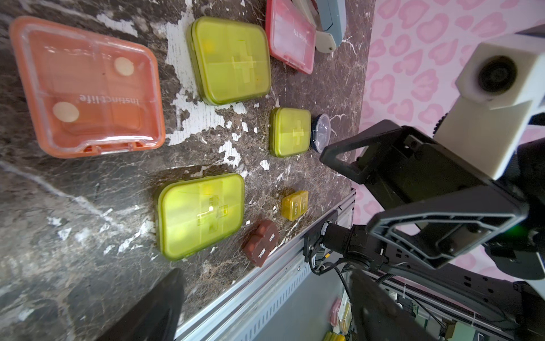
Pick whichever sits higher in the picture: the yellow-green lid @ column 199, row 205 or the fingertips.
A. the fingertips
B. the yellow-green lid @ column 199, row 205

B

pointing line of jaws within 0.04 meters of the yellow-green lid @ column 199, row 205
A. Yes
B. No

B

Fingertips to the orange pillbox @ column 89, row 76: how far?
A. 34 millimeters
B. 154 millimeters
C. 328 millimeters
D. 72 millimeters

B

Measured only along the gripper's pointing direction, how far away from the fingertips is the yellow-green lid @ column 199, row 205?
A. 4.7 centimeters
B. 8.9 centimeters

B

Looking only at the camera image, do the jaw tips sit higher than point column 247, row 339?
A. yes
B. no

A

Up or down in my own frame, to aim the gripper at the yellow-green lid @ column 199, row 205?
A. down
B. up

A

